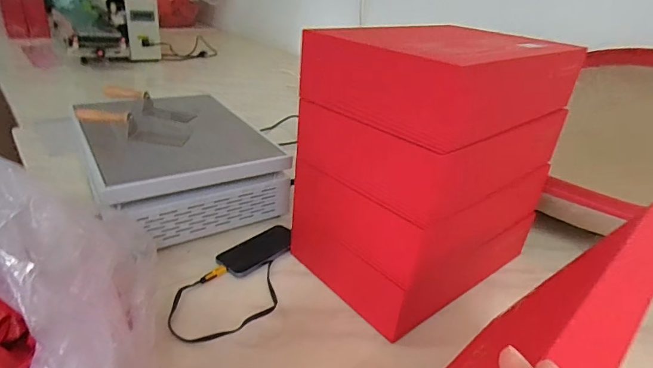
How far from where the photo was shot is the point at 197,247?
2.315 feet

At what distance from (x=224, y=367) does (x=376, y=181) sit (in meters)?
0.286

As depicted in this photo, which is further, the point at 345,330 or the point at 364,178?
the point at 345,330

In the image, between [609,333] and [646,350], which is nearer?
[609,333]

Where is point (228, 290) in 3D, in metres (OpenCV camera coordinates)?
(-0.145, 0.157, 0.605)

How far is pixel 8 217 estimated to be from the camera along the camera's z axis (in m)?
0.305

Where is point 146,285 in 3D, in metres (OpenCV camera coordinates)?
(-0.194, 0.110, 0.438)

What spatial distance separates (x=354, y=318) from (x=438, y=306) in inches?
5.06

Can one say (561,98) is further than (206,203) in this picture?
No

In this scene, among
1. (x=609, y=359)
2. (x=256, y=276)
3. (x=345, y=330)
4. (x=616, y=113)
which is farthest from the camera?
(x=616, y=113)

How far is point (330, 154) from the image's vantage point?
54.6 centimetres

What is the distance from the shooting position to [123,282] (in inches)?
15.87

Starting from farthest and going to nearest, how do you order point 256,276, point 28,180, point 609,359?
point 256,276, point 28,180, point 609,359

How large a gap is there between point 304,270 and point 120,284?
314 millimetres

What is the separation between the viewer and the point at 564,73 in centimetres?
58.1

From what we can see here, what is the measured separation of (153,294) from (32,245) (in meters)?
0.153

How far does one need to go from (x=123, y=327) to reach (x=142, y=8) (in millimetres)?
1730

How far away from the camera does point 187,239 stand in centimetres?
68.7

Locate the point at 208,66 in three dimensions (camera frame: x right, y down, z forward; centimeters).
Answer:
(-58.5, -58.2, 202.2)

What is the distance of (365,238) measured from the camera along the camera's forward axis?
0.543 meters

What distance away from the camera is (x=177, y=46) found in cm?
190.8

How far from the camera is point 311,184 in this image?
597 millimetres

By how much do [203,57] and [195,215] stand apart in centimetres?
155.2
